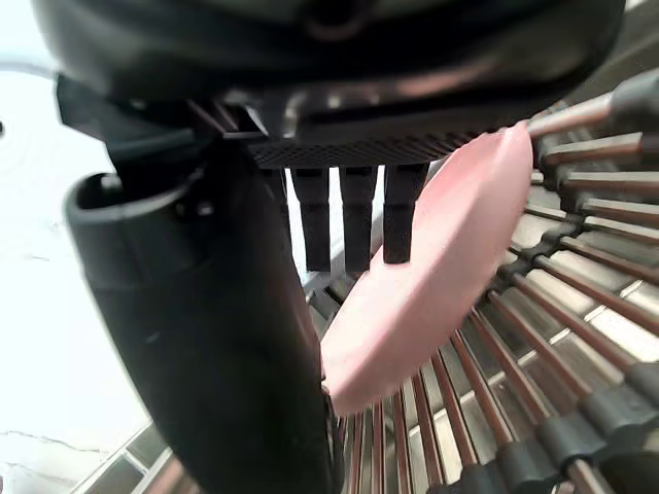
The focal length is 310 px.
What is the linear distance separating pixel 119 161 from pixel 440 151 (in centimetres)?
6.3

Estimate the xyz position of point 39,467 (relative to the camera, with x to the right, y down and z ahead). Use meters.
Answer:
(-0.653, 0.483, 0.662)

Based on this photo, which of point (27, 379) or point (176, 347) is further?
point (27, 379)

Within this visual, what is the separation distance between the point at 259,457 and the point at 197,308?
0.120 feet

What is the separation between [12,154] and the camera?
0.49 meters

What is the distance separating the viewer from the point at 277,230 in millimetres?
64

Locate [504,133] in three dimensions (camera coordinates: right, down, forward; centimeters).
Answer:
(6.8, -4.7, 12.5)

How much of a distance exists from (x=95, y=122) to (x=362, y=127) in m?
0.04

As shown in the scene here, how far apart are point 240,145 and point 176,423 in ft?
0.17

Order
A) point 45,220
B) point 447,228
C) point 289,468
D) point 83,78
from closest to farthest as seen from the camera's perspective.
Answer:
1. point 83,78
2. point 289,468
3. point 447,228
4. point 45,220

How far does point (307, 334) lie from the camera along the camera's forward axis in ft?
0.23

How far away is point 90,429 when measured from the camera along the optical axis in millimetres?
615

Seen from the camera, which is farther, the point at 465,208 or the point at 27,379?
the point at 27,379

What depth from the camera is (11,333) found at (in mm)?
588

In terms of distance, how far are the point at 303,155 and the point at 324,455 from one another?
72 millimetres

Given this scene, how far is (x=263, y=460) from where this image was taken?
6.4cm

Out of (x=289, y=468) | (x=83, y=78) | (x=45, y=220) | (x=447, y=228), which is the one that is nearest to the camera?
(x=83, y=78)

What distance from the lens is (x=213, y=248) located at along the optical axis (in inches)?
1.97

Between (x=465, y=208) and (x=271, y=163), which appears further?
(x=465, y=208)

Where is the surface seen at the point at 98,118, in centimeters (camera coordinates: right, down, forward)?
(-3.7, -2.0, 4.8)

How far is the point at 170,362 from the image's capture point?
0.05 metres

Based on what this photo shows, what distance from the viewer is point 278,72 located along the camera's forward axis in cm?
4.2

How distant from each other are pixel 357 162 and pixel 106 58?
49 millimetres
